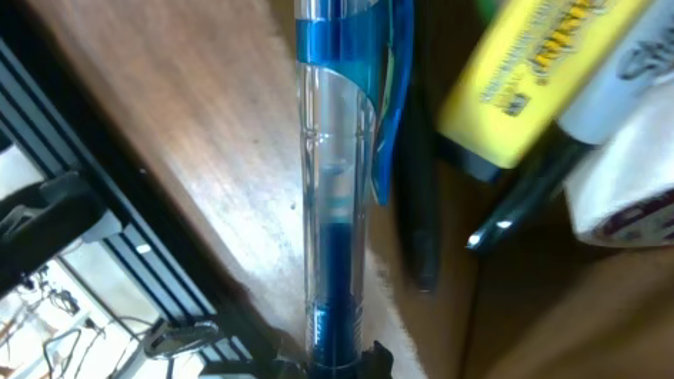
Given the spot at pixel (x=557, y=289) and the spot at pixel (x=164, y=308), return the one closer to the camera.
spot at pixel (x=557, y=289)
Camera distance of the spot at pixel (x=44, y=298), in mm?
2252
How much distance lies between the spot at pixel (x=239, y=22) and the spot at pixel (x=619, y=146), point to point, in mm?
158
Estimate depth: the spot at pixel (x=154, y=19). Report lengths in mm.
220
